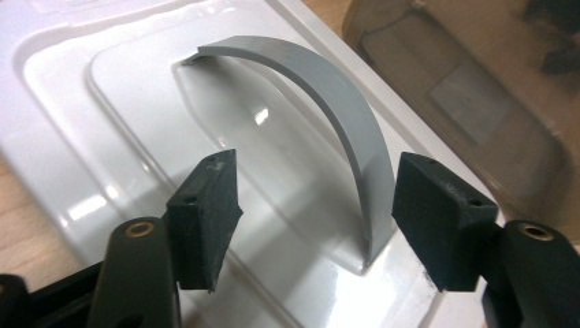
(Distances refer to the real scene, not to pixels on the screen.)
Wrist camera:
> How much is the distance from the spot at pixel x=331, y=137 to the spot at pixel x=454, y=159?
about 8.6 centimetres
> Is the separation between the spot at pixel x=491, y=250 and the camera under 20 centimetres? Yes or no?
yes
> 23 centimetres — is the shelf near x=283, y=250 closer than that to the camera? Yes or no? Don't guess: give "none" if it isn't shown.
none
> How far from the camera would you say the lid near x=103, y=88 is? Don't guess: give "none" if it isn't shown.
about 13.3 centimetres
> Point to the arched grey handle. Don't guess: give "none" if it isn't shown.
x=322, y=88
